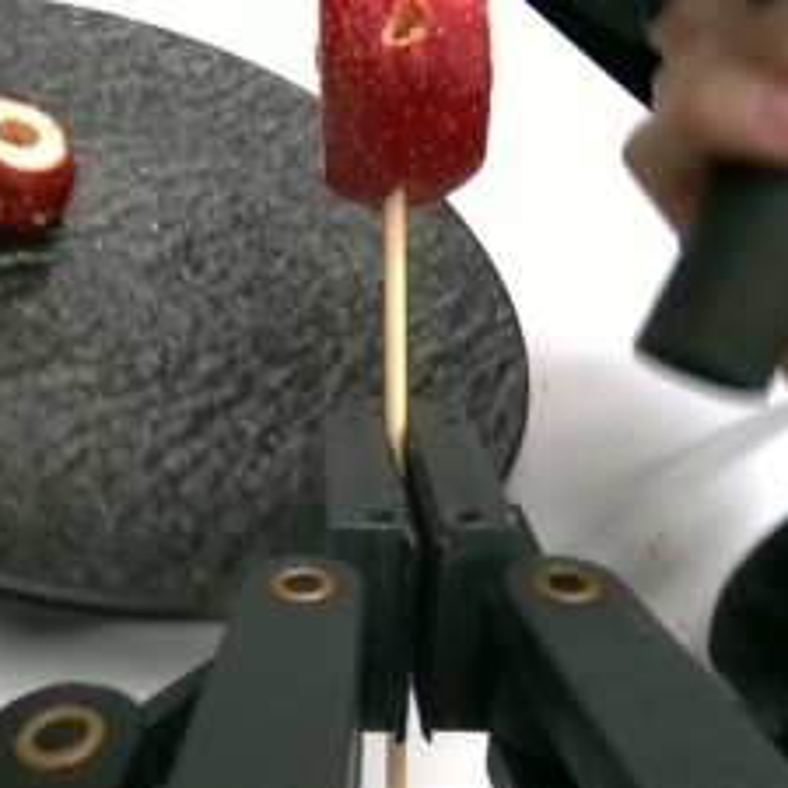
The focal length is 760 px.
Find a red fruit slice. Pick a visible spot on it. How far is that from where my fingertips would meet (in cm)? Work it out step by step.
Where the fingertips would meet: at (377, 471), depth ≈ 11.4 cm
Red fruit slice: at (401, 47), depth ≈ 8.7 cm
Ahead = object depth - fingertip depth = 8.7 - 11.4 = -2.7 cm
Right of the fingertips ≈ 0.1 cm
Down from the fingertips ≈ -5.0 cm
Total distance = √(ahead² + right² + down²) = √((-2.7)² + 0.1² + (-5.0)²) = 5.7 cm
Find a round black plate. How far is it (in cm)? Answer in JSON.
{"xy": [36, 408], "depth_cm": 15.3}
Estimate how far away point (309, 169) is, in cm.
24.5
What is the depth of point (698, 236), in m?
0.155
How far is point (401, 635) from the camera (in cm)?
8.0
